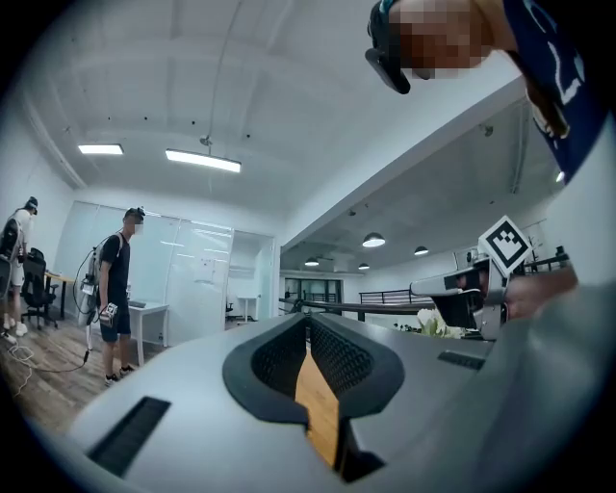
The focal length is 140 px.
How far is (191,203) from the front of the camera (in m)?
2.63

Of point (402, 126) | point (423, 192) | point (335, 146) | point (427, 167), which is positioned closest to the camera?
point (402, 126)

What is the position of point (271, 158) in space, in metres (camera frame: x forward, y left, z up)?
(2.819, 0.784, 1.875)

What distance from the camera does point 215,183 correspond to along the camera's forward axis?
2.98m

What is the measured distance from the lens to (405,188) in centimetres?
300.1

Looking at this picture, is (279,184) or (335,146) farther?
(279,184)

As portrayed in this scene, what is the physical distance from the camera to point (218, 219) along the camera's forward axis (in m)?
2.88

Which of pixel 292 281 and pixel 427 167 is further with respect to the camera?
pixel 292 281

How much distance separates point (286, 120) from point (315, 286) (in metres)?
6.91

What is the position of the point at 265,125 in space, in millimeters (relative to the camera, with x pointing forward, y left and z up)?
(2146, 782, 2174)

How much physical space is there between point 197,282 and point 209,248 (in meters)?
0.71

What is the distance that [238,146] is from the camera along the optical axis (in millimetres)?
2461

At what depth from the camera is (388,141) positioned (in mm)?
1137

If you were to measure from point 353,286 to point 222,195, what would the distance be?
7.90 meters

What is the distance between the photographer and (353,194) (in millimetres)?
1571

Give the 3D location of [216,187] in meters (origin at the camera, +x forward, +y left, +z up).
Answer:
(2.982, 2.187, 1.374)

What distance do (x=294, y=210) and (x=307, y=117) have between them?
1.84 meters

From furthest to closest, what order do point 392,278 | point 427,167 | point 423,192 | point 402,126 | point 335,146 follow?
point 392,278 → point 423,192 → point 427,167 → point 335,146 → point 402,126

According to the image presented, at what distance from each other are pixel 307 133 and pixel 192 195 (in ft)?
9.22

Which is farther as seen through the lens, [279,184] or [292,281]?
[292,281]

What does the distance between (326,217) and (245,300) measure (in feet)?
15.98

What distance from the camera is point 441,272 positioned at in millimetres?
4738

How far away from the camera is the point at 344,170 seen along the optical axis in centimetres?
172.5
